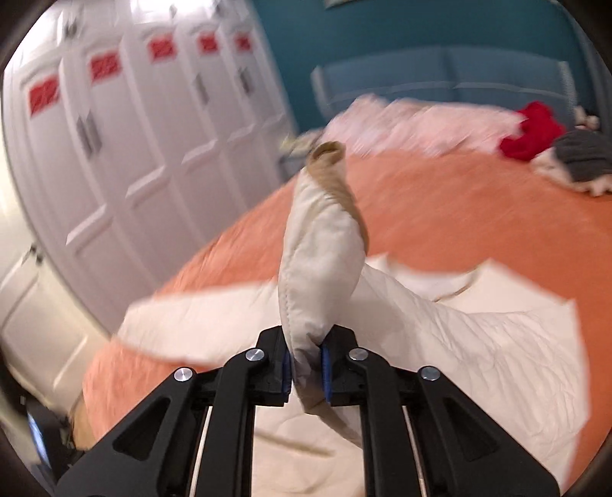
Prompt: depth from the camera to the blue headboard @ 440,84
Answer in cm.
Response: Approx. 100.5 centimetres

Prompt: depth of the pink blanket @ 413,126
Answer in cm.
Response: Approx. 96.0 centimetres

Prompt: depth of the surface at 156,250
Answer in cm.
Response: Approx. 110.9 centimetres

